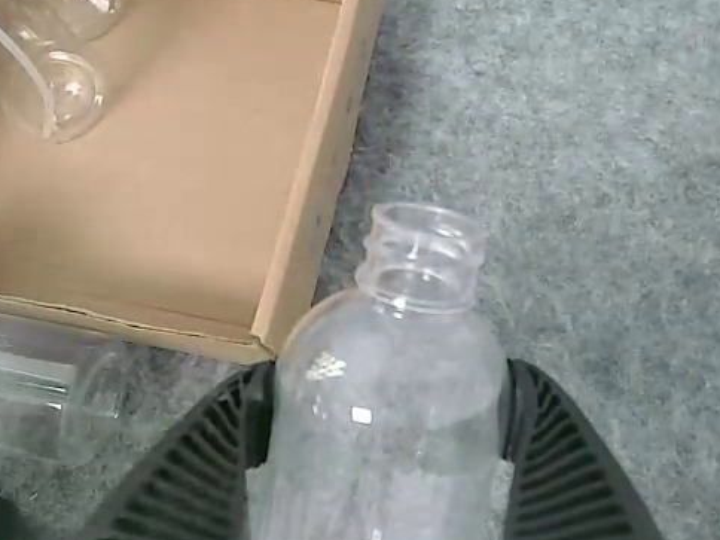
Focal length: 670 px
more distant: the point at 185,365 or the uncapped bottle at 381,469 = the point at 185,365
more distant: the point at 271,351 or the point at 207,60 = the point at 207,60
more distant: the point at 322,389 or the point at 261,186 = the point at 261,186
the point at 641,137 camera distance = 26.3 centimetres
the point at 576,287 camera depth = 24.6 centimetres
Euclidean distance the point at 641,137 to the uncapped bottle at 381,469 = 19.7 centimetres
